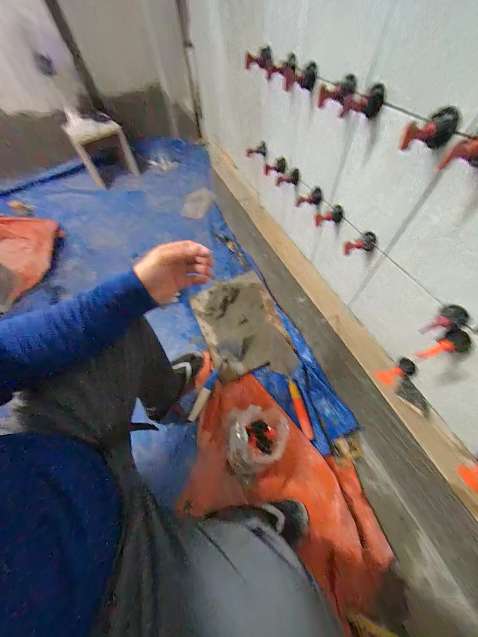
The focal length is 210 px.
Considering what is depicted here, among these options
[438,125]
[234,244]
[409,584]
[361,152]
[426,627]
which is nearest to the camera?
[438,125]

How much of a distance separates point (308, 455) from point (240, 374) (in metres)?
0.320

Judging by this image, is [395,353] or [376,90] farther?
[395,353]

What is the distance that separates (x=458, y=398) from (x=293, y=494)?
49.3 cm

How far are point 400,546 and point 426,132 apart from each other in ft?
2.811

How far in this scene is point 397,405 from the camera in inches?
17.02

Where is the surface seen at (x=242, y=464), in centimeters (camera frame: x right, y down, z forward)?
(1.1, 42.6, 62.4)

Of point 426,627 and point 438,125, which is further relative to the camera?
point 426,627

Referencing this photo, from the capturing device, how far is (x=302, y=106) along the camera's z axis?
0.399m

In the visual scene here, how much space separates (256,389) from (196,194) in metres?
1.072

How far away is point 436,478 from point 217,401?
0.564 meters

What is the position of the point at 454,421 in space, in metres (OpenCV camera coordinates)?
(0.332, 0.159, 0.329)

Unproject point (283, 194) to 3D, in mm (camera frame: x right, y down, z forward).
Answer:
(114, -317, 546)

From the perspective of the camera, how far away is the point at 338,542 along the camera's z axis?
21.04 inches

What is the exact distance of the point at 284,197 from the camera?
0.551m

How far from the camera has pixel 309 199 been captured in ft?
1.420

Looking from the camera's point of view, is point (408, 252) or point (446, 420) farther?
point (446, 420)

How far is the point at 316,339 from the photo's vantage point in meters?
0.737

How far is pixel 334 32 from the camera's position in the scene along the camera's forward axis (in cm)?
35.7

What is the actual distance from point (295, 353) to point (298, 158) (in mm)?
586

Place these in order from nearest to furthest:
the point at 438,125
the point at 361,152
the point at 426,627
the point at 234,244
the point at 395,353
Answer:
1. the point at 438,125
2. the point at 361,152
3. the point at 395,353
4. the point at 426,627
5. the point at 234,244

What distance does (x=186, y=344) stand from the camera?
882 mm

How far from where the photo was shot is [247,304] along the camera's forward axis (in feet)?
3.072
